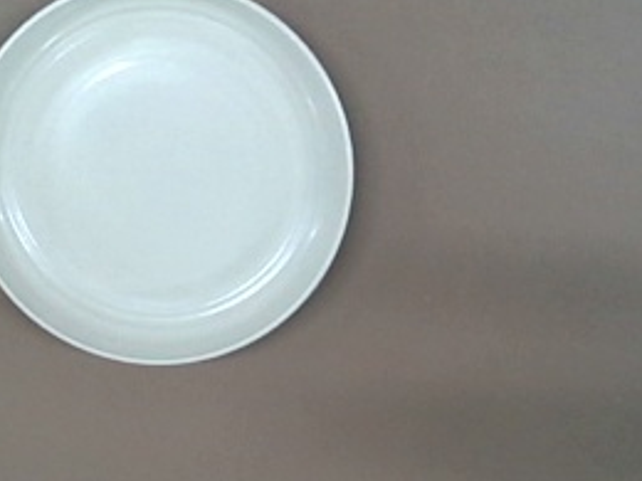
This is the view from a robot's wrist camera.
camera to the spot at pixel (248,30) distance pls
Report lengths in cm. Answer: 47.5 centimetres, roughly.
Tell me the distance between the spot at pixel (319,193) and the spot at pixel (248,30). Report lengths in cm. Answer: Somewhere around 9.0 centimetres.
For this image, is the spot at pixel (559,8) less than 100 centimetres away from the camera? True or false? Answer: true
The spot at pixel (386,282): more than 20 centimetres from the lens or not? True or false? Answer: true
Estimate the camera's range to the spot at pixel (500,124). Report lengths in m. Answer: I'd say 0.512 metres.
